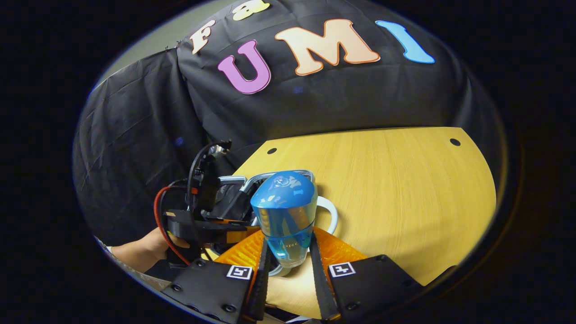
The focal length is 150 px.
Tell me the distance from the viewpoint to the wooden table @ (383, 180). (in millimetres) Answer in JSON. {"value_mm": 355}
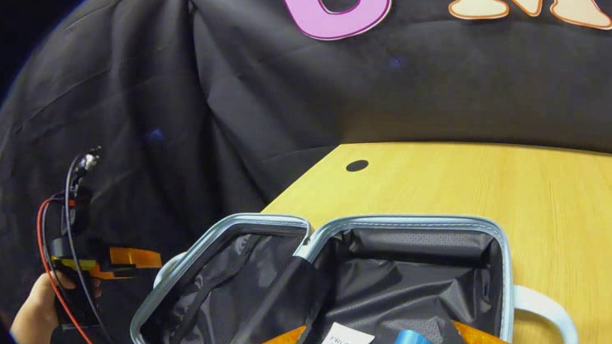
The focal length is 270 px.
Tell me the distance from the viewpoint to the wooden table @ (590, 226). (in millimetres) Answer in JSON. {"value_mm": 212}
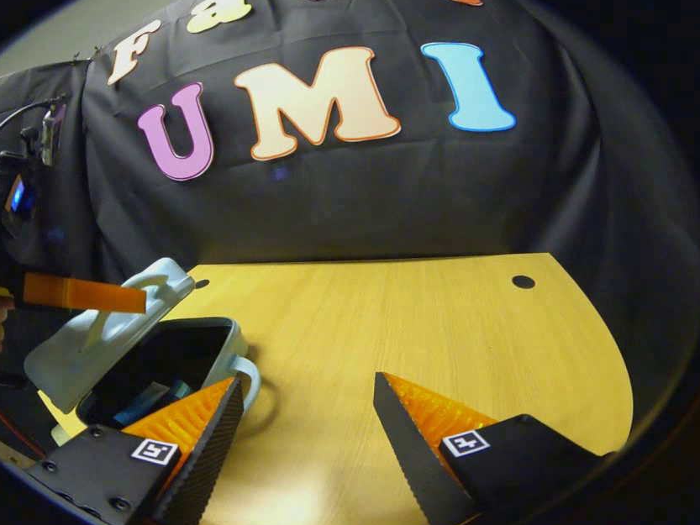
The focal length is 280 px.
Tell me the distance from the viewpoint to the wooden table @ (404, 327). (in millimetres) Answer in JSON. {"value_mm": 486}
